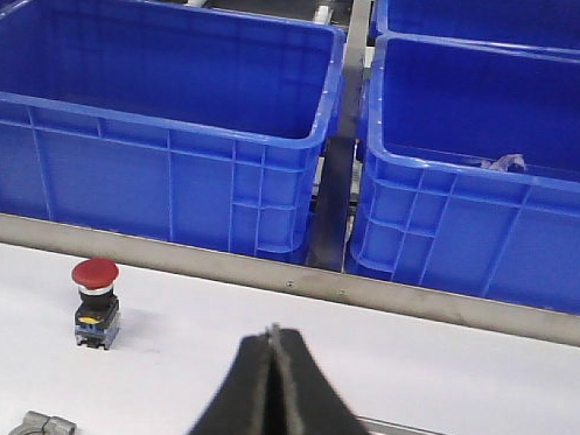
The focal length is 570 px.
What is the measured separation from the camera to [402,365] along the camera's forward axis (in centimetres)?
54.0

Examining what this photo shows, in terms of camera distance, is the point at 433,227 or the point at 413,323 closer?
the point at 433,227

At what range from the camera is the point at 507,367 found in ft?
1.818

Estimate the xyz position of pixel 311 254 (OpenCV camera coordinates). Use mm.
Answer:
(22, 40, 615)

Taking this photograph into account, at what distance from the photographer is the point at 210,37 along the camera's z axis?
0.786 meters

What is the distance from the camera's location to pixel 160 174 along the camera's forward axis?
0.566 metres

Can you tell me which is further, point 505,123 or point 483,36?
point 483,36

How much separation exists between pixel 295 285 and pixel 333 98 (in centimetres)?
19.9

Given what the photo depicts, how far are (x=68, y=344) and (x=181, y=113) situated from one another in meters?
0.442

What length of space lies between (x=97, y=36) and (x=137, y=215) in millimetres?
343

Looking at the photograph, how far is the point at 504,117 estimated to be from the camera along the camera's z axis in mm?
787

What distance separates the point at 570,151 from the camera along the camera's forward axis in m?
0.800

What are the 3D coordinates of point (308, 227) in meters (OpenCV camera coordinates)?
(0.020, 0.012, 0.635)

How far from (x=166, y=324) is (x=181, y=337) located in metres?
0.024

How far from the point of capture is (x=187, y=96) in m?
0.841

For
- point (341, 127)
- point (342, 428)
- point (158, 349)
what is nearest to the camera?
point (342, 428)

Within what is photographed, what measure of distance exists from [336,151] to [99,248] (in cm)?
34.0

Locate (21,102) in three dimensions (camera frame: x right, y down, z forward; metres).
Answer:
(-0.253, -0.109, 0.535)

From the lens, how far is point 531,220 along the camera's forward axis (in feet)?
1.746

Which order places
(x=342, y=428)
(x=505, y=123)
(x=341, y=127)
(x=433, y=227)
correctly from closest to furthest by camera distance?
(x=342, y=428)
(x=433, y=227)
(x=505, y=123)
(x=341, y=127)

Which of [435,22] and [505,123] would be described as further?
[435,22]

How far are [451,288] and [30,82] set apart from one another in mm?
598

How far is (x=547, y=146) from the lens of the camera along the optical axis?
0.801 meters
